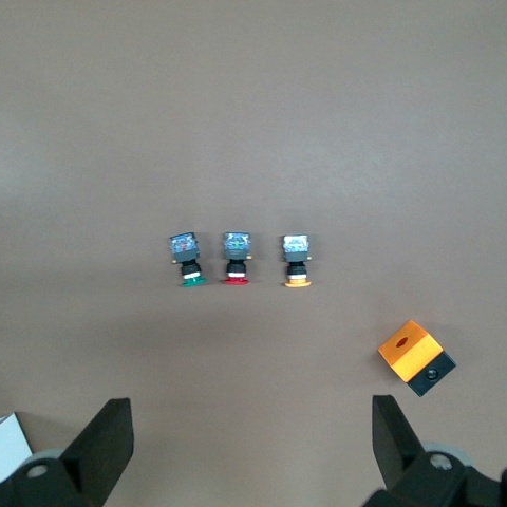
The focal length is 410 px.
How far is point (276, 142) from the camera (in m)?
0.611
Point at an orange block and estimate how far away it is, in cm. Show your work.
Pixel: (411, 349)
Edges: (391, 367), (428, 334)
Apparent size = sqrt((428 - 391)^2 + (367 - 334)^2) = 50 px
Real size ≈ 7.0 cm
Distance from the camera = focal length * real size / apparent size = 410 * 7.0 / 50 = 57.4 cm
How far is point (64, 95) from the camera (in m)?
0.599
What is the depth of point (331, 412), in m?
0.663
